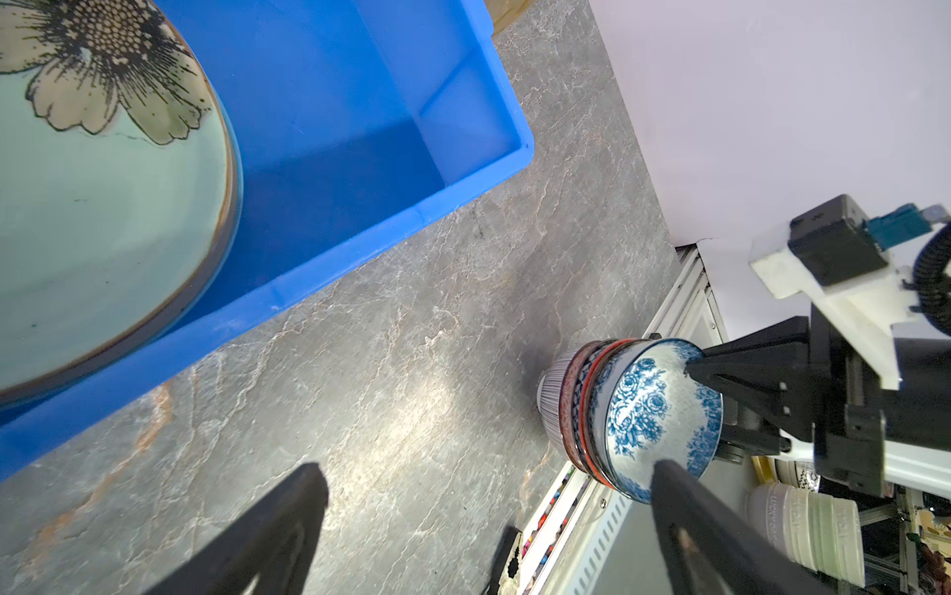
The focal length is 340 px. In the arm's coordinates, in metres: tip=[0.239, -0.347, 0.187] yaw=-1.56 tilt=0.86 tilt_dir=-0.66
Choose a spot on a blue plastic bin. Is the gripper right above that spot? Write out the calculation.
Blue plastic bin: pixel (368, 97)
Where the gripper would land: (332, 408)
Gap right in the picture ≈ 0.008 m
Gap up in the picture ≈ 0.217 m
Picture right, in the arm's axes = (cos(yaw), sin(yaw)) = (cos(-1.56), sin(-1.56)) = (0.011, -1.000)
Picture up, in the arm's axes = (-sin(yaw), cos(yaw)) = (1.000, 0.011)
Move = gap right * picture right + gap up * picture up = 0.008 * (0.011, -1.000) + 0.217 * (1.000, 0.011) = (0.217, -0.006) m
Target = tip + move = (0.239, -0.347) + (0.217, -0.006) = (0.456, -0.353) m
Distance to move = sqrt(0.217^2 + (-0.006)^2) = 0.217 m
Lined up (within 0.02 m)? 0.217 >= 0.02, so no
